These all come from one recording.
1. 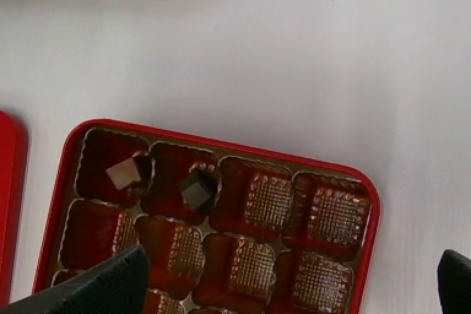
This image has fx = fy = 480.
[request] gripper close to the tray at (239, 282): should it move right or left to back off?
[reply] Right
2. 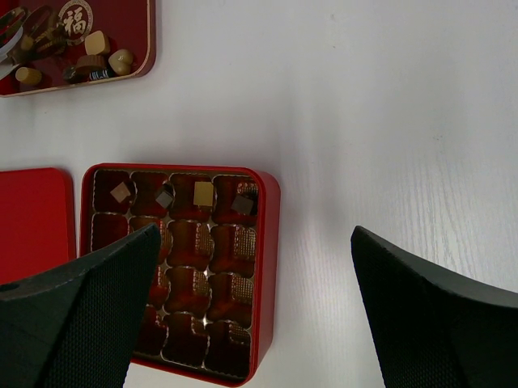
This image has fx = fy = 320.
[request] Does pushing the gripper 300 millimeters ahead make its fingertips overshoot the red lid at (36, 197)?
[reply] Yes
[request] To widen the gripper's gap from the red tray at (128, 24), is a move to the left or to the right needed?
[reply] Right
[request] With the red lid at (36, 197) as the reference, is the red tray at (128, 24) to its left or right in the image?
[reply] Right
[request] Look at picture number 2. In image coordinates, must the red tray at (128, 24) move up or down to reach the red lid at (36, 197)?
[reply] Down
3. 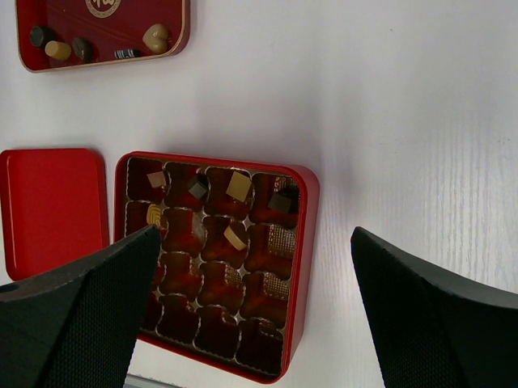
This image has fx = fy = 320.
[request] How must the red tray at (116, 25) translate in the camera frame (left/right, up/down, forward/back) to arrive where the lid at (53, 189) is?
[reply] Left: 110 millimeters, down: 181 millimeters, forward: 61 millimeters
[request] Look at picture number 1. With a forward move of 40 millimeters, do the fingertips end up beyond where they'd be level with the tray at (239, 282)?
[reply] No
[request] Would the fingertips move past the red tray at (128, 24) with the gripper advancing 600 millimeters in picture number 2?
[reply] Yes
